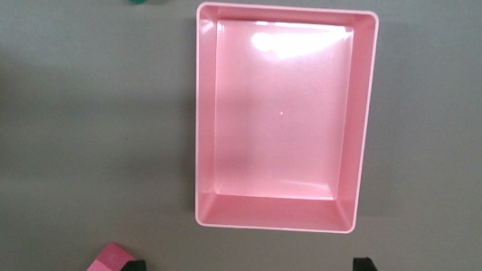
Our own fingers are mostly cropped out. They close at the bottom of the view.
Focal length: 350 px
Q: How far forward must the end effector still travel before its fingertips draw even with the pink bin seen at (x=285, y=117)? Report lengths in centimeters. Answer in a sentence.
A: The forward distance from the fingertips along the gripper's pointing direction to the pink bin seen at (x=285, y=117) is 43.0 cm.
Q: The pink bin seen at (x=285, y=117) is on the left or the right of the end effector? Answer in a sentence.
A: Aligning the TCP with the pink bin seen at (x=285, y=117) requires a shift to the right.
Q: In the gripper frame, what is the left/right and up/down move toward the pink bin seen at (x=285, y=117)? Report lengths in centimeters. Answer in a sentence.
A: The alignment correction needed for the pink bin seen at (x=285, y=117) in the gripper's frame is 3.5 cm right and 4.1 cm up.
